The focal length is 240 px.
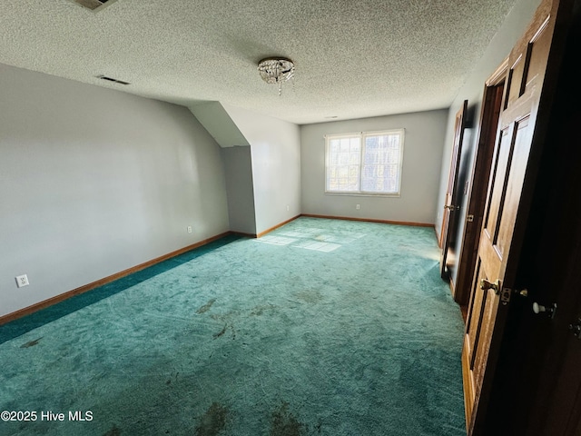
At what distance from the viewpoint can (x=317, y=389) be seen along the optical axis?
149cm

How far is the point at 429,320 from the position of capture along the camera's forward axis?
2088mm

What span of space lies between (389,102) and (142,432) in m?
4.54

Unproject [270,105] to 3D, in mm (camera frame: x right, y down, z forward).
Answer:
(-323, -1771, 3857)

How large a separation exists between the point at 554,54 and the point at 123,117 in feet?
12.4

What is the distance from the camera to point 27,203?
2344 millimetres

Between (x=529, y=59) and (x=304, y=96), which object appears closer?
(x=529, y=59)

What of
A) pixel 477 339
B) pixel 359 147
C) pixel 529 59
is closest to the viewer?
pixel 529 59

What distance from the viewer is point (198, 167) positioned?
4.13m

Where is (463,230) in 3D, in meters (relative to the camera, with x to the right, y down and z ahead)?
(1.63, 0.12, 2.29)

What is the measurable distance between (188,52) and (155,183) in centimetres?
209

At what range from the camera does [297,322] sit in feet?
6.97

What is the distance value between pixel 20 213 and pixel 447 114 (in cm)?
618

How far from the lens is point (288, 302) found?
2439 mm

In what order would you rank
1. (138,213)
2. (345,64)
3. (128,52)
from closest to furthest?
1. (128,52)
2. (345,64)
3. (138,213)

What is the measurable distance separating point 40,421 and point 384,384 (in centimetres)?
197

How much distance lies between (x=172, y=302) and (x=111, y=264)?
1.20 metres

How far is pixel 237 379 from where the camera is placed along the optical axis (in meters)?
1.58

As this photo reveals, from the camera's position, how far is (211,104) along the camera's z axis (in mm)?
3605

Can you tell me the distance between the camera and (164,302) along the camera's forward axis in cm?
251

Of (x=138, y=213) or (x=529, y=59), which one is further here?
(x=138, y=213)

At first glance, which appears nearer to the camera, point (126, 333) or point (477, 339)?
point (477, 339)

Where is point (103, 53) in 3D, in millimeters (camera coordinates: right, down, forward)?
(-1467, -1295, 1920)
